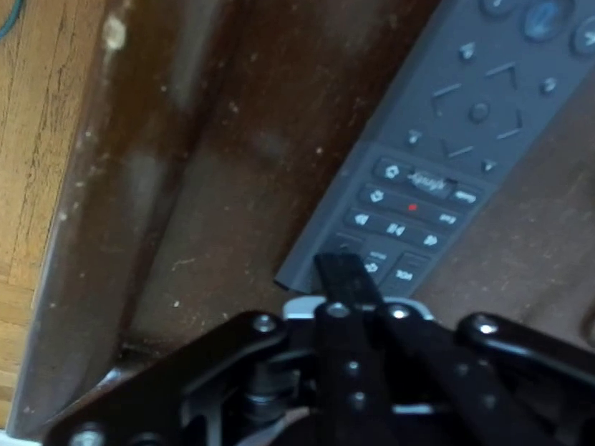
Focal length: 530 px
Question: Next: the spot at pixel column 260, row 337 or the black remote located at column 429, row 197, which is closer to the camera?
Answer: spot at pixel column 260, row 337

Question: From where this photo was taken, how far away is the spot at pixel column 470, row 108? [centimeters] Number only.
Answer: 14.8

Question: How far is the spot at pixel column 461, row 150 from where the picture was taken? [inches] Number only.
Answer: 6.1

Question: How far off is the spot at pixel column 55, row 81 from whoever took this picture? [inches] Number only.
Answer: 30.7

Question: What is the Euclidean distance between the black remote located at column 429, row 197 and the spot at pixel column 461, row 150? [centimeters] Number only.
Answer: 1.7

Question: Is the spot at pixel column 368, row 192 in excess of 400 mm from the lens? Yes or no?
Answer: No.

